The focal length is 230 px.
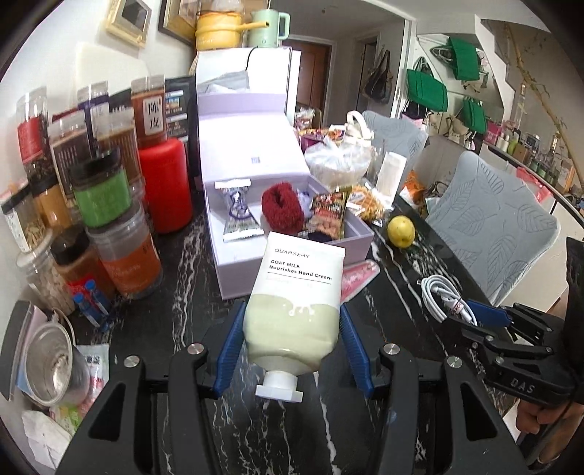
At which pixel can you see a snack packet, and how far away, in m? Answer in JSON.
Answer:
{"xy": [329, 216], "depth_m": 0.345}

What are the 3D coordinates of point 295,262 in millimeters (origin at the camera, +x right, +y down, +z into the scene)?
(3, 9, 133)

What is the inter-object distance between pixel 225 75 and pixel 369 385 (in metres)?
0.76

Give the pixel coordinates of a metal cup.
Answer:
[47, 362]

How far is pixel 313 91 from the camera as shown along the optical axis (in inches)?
126.19

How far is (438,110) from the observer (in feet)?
4.62

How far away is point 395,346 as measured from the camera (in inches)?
3.00

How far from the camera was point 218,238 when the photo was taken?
0.35m

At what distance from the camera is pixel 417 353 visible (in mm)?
225

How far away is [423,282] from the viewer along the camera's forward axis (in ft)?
0.59

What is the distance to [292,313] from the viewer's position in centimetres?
11.0

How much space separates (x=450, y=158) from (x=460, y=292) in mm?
2151

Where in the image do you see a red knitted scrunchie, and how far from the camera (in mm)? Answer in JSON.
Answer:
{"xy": [283, 206], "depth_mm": 349}

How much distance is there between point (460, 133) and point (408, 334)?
8.450ft

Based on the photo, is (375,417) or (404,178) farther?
(404,178)

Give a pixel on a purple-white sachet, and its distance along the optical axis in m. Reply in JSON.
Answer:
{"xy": [237, 216], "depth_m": 0.357}

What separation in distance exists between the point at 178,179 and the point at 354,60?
3449 mm

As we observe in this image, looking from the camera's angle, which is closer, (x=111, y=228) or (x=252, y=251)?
(x=111, y=228)

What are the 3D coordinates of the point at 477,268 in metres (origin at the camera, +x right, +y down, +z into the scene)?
(0.541, 0.061, 0.480)

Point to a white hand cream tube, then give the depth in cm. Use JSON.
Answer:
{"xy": [296, 303], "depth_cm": 11.4}

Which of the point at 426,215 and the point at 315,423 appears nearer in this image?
the point at 315,423

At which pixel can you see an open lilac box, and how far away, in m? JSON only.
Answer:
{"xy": [240, 265], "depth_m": 0.248}

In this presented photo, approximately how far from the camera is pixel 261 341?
0.10m
